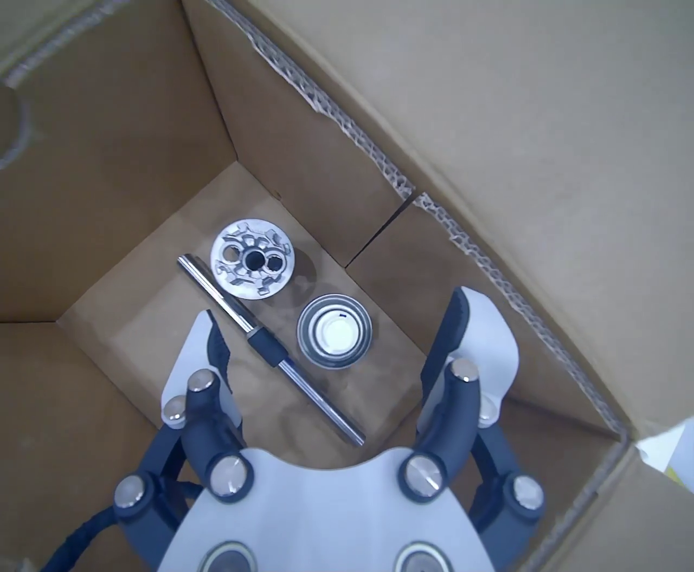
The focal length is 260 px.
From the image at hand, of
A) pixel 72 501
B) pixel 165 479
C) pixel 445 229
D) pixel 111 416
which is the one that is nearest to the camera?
pixel 165 479

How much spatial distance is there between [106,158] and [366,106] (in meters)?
0.155

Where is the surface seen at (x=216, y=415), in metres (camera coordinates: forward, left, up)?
(0.073, 0.034, -0.037)

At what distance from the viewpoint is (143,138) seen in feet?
0.503

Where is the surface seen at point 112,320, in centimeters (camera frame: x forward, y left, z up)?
(21.7, 19.3, -3.1)

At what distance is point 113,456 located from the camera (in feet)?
0.549

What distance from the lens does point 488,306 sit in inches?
3.51

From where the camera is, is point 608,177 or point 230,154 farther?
point 230,154

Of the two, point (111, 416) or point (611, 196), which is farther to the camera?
point (111, 416)

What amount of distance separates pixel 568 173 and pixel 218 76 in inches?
6.98

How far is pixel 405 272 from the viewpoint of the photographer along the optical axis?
6.25 inches

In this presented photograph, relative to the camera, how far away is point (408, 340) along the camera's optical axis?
24.7 centimetres

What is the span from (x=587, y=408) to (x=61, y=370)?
1.081 feet

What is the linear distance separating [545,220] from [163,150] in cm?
21.9

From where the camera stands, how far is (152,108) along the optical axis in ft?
0.470

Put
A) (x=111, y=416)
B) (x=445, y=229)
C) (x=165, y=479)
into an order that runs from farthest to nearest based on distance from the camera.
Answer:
(x=111, y=416)
(x=445, y=229)
(x=165, y=479)

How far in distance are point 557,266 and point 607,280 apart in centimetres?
1.6

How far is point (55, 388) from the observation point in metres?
0.169

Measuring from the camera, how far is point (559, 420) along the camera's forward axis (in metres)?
0.137

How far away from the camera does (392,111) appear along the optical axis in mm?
87

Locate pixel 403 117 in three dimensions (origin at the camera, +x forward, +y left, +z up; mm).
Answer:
(87, -22, 57)

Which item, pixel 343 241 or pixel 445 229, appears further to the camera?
pixel 343 241

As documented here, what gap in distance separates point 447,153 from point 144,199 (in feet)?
0.693
